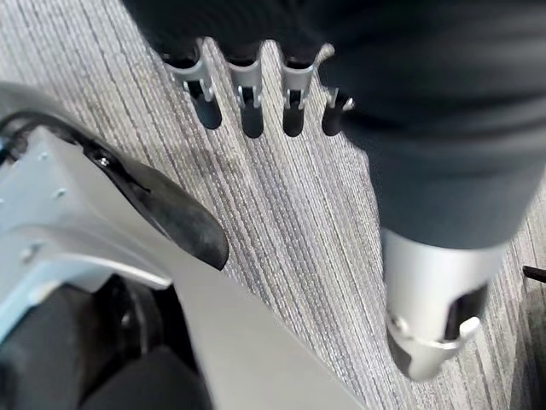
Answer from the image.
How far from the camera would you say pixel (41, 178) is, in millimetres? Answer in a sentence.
From the viewpoint of this photo, pixel (41, 178) is 106 mm away.
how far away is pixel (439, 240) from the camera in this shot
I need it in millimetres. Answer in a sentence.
The z-distance from the camera to pixel (439, 240) is 63 mm.
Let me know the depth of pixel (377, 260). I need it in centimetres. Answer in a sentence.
From the lens, pixel (377, 260) is about 35.4 cm away.
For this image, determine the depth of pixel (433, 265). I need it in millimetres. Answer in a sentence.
Pixel (433, 265) is at a depth of 67 mm.
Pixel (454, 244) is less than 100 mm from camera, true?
Yes
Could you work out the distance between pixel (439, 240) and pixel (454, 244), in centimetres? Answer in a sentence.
distance from pixel (439, 240) to pixel (454, 244) is roughly 0.3 cm
